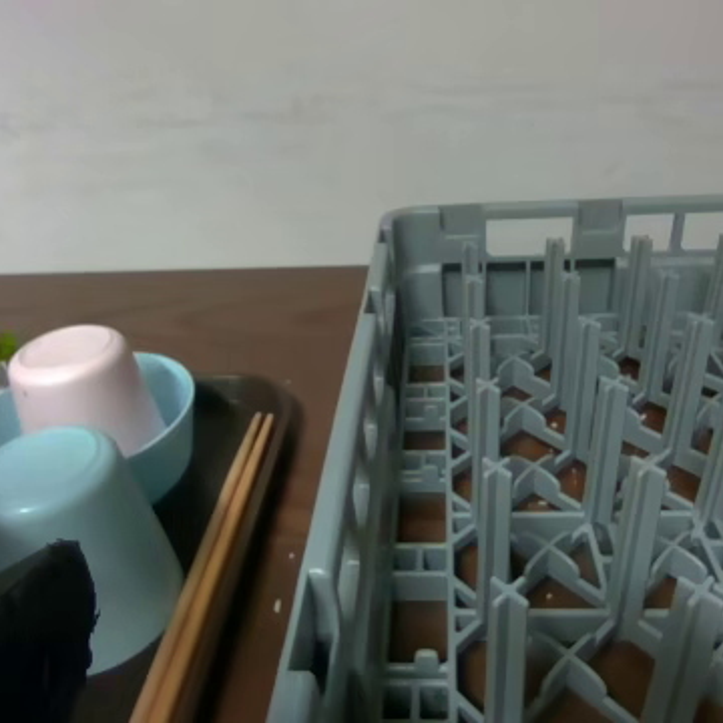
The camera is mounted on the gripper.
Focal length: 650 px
I want to know the distance between the gripper fingertips and the small light-blue bowl at column 165, row 410. In cm, please.
Approximately 31.1 cm.
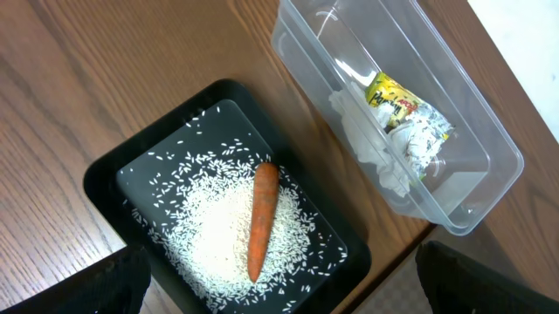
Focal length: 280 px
I want to know the distance between the gripper fingertips and the black tray at column 100, row 178. In cm, please.
Approximately 27.1 cm.
